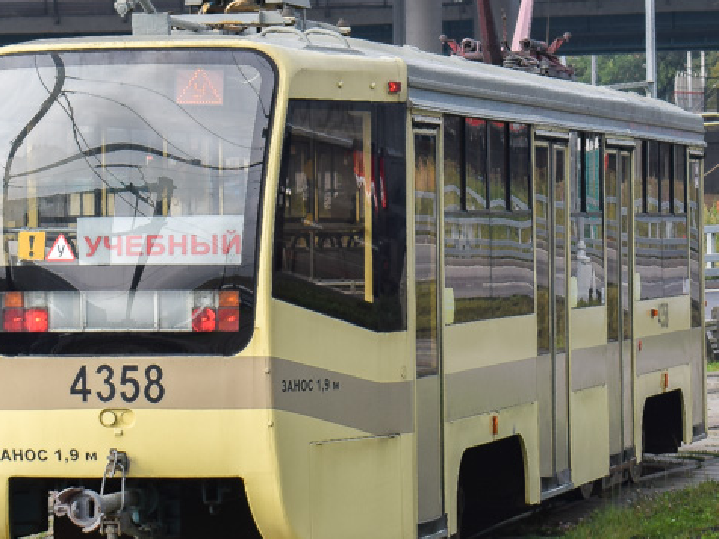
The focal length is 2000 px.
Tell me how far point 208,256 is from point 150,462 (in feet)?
3.45

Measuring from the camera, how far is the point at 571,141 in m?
13.2

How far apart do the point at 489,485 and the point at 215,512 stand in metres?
2.64

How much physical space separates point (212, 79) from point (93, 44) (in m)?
0.69

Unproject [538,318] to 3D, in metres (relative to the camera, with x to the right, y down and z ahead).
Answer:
(1.11, 0.30, 12.51)

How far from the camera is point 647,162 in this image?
1505 centimetres

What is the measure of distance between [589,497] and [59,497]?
5.83m

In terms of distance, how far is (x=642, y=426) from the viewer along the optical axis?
1528 centimetres

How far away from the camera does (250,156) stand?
9664 millimetres

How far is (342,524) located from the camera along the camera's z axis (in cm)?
1010

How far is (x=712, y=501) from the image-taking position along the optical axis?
1346 cm

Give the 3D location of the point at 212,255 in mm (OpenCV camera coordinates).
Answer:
(-710, -70, 9667)

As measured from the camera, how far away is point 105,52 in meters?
9.95

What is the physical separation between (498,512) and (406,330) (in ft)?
8.05

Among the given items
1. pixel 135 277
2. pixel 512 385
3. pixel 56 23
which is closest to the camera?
pixel 135 277

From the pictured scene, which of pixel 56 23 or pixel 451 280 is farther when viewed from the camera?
pixel 56 23

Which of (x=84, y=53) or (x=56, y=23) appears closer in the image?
(x=84, y=53)

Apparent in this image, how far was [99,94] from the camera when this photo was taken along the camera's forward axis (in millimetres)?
9907

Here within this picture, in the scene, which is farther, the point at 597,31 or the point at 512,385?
the point at 597,31

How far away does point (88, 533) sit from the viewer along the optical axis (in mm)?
10622

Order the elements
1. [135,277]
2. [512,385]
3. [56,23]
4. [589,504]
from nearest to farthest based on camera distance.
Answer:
[135,277] < [512,385] < [589,504] < [56,23]

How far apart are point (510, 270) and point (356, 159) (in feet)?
7.06

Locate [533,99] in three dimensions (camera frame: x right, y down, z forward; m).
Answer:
(1.09, -1.06, 12.46)
